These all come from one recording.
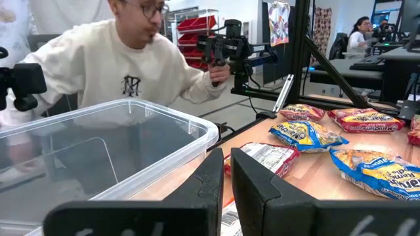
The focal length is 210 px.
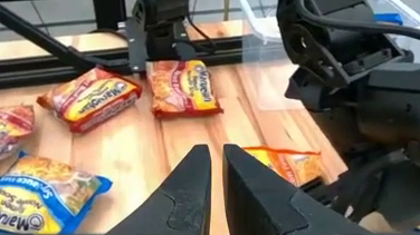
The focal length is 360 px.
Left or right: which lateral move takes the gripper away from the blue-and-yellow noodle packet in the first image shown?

left

